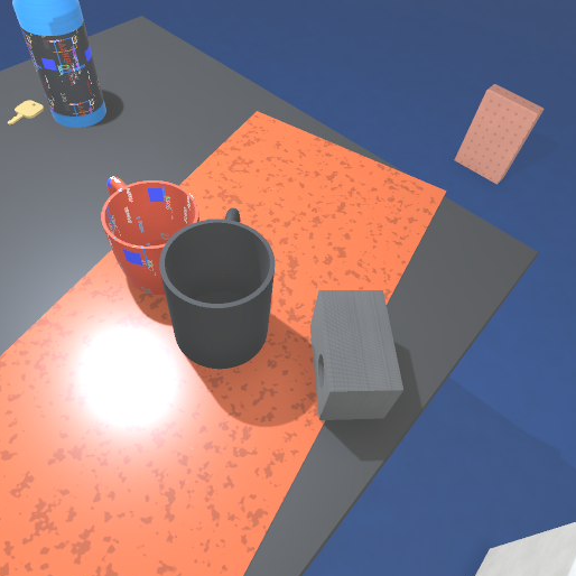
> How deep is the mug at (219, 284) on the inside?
9 cm.
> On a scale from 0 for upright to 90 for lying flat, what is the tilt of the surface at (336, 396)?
2°.
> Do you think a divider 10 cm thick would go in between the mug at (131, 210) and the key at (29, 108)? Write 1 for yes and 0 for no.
1
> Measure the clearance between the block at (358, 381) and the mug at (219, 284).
4 cm.
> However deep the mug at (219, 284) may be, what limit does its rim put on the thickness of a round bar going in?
8 cm.
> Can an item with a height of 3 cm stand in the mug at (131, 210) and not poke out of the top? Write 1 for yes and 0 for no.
1
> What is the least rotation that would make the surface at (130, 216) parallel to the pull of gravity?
4°.
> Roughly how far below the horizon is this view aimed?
53°.
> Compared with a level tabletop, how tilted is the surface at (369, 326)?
0°.
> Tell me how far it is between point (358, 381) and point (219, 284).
17 cm.
